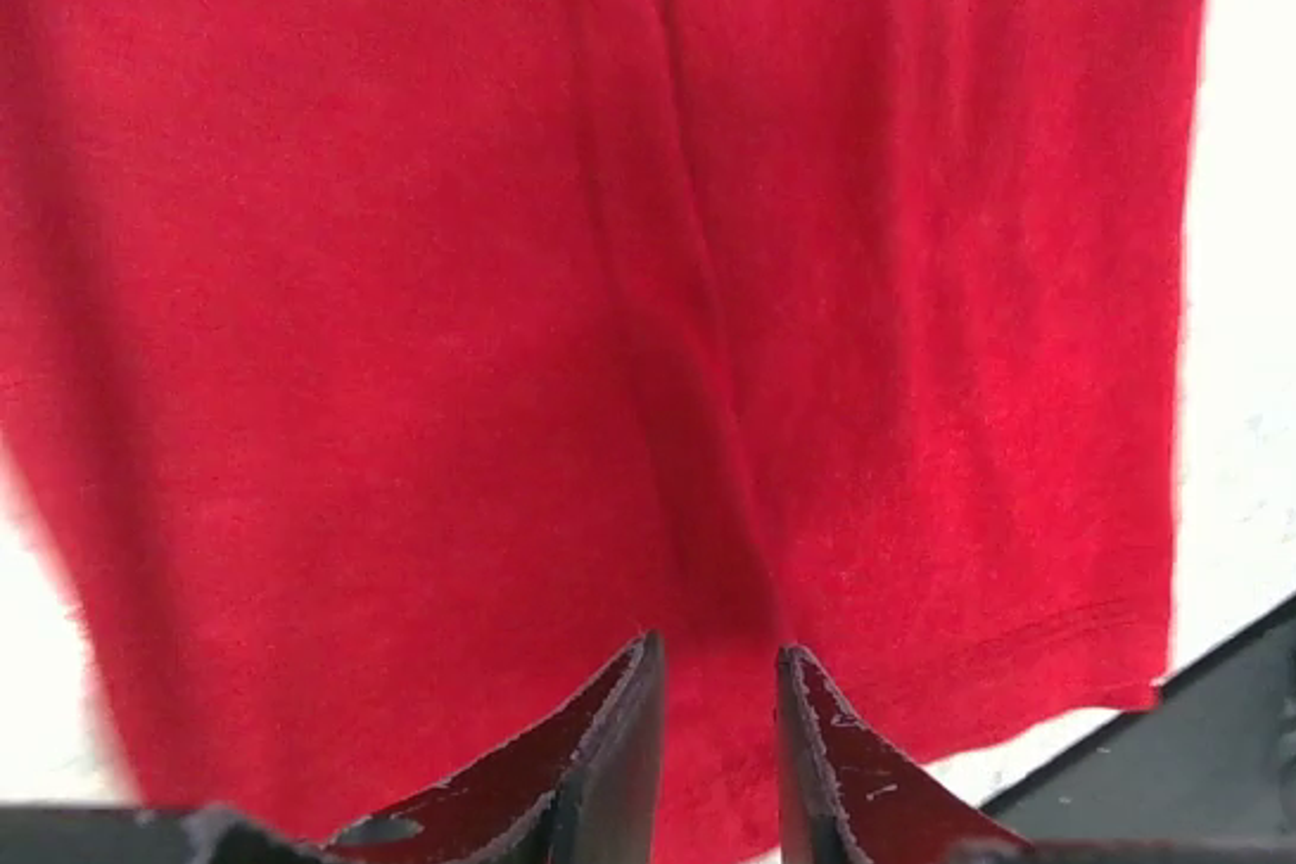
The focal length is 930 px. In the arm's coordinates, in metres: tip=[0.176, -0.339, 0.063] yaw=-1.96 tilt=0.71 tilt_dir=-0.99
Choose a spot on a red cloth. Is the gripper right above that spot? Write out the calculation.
Red cloth: at (471, 328)
Where the gripper would land: (632, 575)
Gap right in the picture: about -0.028 m
Gap up in the picture: about 0.050 m
Picture right, in the arm's axes = (cos(yaw), sin(yaw)) = (cos(-1.96), sin(-1.96)) = (-0.379, -0.925)
Picture up, in the arm's axes = (-sin(yaw), cos(yaw)) = (0.925, -0.379)
Move = gap right * picture right + gap up * picture up = -0.028 * (-0.379, -0.925) + 0.050 * (0.925, -0.379) = (0.057, 0.007) m
New position = tip + move = (0.176, -0.339) + (0.057, 0.007) = (0.233, -0.332) m
Distance to move = sqrt(0.057^2 + 0.007^2) = 0.057 m
Lined up (within 0.02 m)? 0.057 >= 0.02, so no
